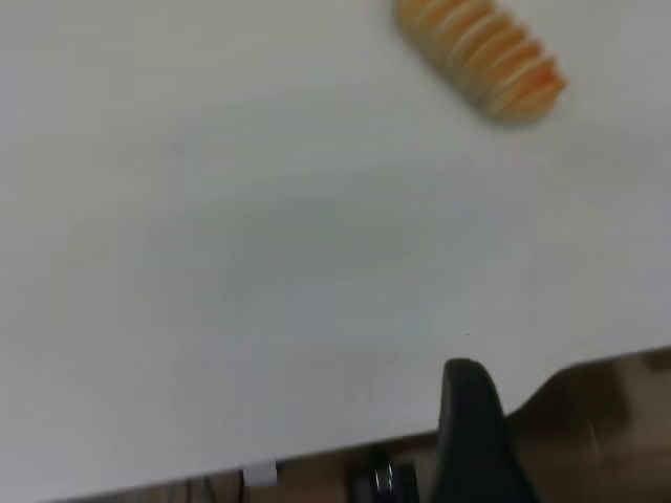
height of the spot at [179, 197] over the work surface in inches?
~0.0 inches.
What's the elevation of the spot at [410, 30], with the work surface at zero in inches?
~0.7 inches.
